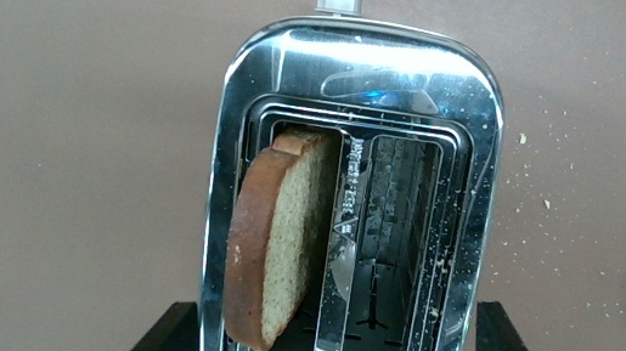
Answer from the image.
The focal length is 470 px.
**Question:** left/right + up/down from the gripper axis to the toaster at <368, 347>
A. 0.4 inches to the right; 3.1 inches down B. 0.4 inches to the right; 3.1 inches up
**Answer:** A. 0.4 inches to the right; 3.1 inches down

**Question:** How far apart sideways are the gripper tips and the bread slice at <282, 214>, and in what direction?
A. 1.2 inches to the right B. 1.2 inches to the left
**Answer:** B. 1.2 inches to the left

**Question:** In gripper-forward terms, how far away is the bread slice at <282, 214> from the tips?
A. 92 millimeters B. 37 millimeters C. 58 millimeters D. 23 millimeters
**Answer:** C. 58 millimeters

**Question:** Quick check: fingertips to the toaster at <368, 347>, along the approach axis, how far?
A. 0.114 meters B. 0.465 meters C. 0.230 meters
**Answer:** A. 0.114 meters

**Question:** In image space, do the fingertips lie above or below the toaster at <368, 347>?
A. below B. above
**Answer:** B. above

